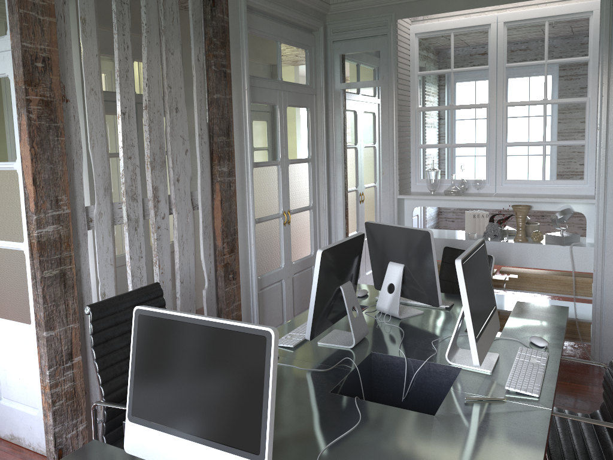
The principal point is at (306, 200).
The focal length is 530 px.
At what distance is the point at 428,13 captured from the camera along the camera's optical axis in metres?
4.24

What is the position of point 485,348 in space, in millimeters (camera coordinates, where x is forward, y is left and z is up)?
(2126, -719, -595)

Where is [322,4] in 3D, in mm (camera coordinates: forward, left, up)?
(4429, -138, 1636)

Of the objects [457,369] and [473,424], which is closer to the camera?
[473,424]

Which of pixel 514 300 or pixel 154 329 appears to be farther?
pixel 514 300

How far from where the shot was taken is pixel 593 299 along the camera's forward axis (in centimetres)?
388

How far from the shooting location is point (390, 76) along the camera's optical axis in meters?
4.42

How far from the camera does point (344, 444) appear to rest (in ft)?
5.43

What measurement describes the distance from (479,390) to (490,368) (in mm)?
203

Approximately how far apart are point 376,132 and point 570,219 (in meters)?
3.35

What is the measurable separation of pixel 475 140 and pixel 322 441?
134 inches

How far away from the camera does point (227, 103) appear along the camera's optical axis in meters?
3.45

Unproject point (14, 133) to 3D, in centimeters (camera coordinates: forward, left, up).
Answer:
(277, 153, 35)

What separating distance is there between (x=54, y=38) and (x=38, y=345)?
4.50ft

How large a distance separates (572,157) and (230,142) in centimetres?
268

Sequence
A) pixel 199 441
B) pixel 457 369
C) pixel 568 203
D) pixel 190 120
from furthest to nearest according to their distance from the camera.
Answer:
pixel 190 120, pixel 568 203, pixel 457 369, pixel 199 441

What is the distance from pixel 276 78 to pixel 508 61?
1.90m

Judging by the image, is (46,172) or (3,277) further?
(3,277)

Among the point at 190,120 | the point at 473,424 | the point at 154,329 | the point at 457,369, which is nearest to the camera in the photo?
the point at 154,329

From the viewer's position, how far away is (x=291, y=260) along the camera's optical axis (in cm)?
437

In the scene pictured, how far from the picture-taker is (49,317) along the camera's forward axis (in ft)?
7.76

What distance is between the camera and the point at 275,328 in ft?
4.36

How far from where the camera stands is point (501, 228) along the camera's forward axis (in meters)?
4.16
